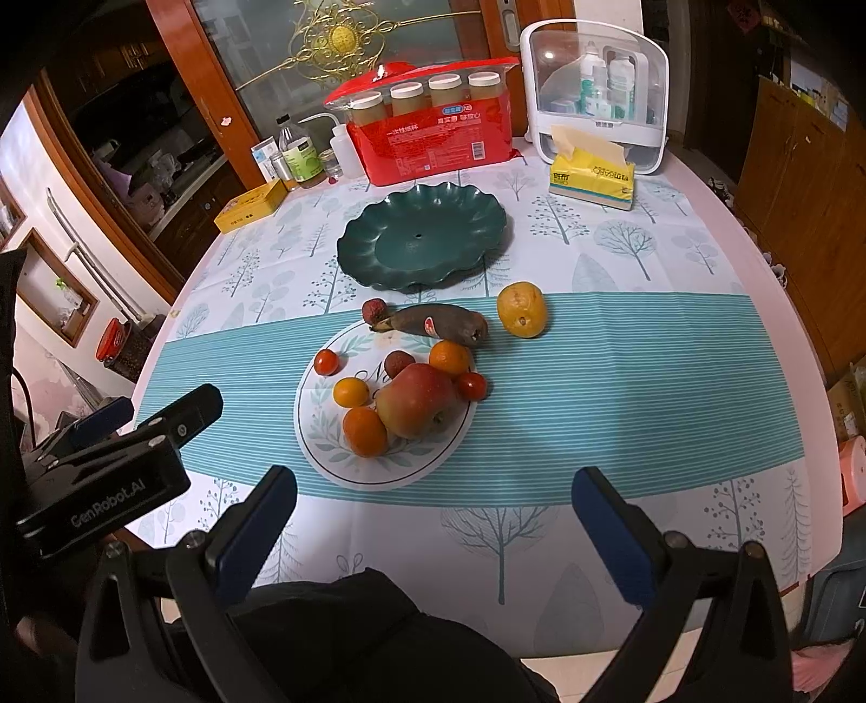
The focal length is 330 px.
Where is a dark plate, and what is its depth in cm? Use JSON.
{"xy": [425, 233], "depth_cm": 44.5}
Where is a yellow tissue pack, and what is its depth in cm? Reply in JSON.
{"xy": [590, 169], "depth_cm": 38.8}
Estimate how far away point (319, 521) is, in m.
0.281
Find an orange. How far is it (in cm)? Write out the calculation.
Pixel: (365, 433)
Edges: (359, 407), (371, 456)
Size in the image = √((371 − 359)² + (456 − 407)²) = 50 px
Real size ≈ 4.5 cm
Distance from the camera = focal length × real size / size in the image = 330 × 4.5 / 50 = 29.7 cm
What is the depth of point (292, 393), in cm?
36.1
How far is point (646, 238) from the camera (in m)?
0.369
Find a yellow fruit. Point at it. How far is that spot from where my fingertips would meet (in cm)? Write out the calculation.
Where the fingertips would meet: pixel (437, 463), depth ≈ 12.9 cm
Yellow fruit: pixel (521, 309), depth ≈ 30.0 cm
Forward = object depth − fingertip depth = 30.0 − 12.9 = 17.1 cm
Right of the fingertips ≈ 8.1 cm
Down from the fingertips ≈ -9.6 cm
Straight-line distance = √(forward² + right² + down²) = √(17.1² + 8.1² + (-9.6)²) = 21.2 cm
